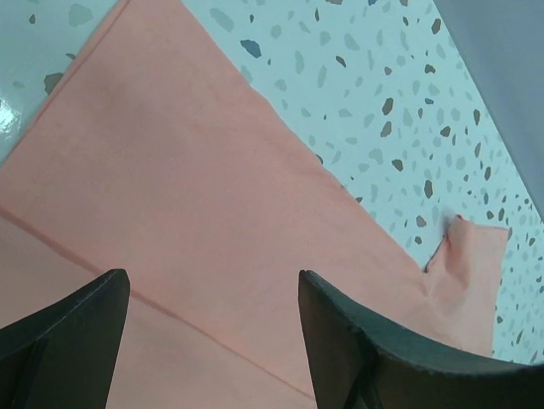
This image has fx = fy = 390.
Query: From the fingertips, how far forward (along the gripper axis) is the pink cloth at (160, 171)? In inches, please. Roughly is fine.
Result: 5 in
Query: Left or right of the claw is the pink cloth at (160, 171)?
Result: Left
